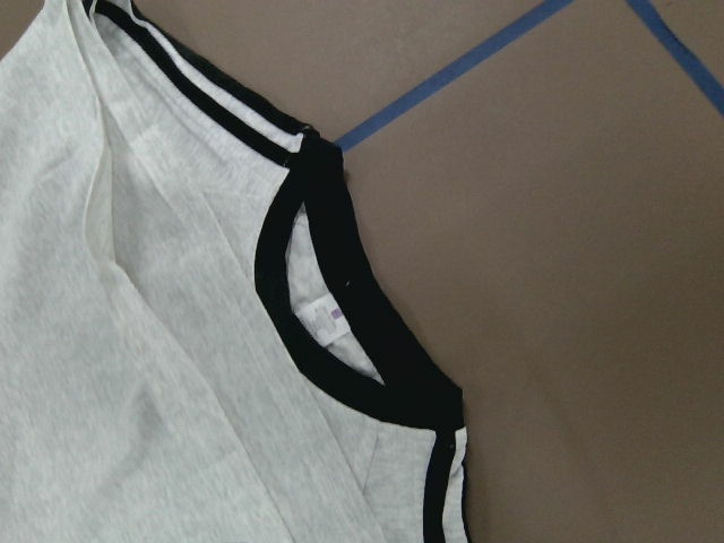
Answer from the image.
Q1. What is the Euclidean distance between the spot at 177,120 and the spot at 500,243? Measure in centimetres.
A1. The real-world distance between the spot at 177,120 and the spot at 500,243 is approximately 21.5 cm.

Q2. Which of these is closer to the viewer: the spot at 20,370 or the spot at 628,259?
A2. Between the spot at 20,370 and the spot at 628,259, the one more in the foreground is the spot at 628,259.

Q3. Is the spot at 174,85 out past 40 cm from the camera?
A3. No.

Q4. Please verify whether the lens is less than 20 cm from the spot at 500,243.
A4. No.

